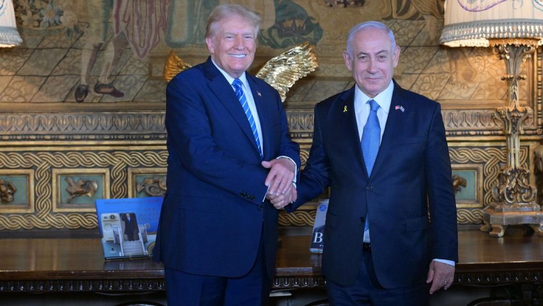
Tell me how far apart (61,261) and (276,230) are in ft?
4.80

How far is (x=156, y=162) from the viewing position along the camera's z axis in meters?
4.73

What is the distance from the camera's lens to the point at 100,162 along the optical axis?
4703 mm

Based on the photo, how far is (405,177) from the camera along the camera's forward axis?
290 centimetres

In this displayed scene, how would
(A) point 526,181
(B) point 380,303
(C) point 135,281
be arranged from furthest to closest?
(A) point 526,181 > (C) point 135,281 > (B) point 380,303

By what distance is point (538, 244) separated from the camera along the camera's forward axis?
13.9ft

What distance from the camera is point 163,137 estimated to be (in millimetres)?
4672

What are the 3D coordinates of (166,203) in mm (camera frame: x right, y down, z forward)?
(-439, 209, 2982)

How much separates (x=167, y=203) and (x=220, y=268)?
0.35m

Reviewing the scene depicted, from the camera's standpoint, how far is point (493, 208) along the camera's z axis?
15.0 ft

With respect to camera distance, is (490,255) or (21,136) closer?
(490,255)

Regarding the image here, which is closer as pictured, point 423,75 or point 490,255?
point 490,255

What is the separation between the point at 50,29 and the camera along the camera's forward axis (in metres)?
4.65

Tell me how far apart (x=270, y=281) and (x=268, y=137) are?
0.63 metres

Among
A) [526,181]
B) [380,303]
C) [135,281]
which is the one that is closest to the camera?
[380,303]

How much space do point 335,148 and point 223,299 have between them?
79 centimetres

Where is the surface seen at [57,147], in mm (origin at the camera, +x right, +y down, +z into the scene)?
(-1397, -36, 4672)

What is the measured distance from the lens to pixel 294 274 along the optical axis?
3738 millimetres

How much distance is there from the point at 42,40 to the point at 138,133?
869 millimetres

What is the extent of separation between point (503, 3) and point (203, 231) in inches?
93.1

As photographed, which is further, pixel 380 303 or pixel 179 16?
pixel 179 16

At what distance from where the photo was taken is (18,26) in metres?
4.66

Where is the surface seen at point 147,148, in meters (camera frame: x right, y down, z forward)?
(-0.81, -0.03, 4.70)
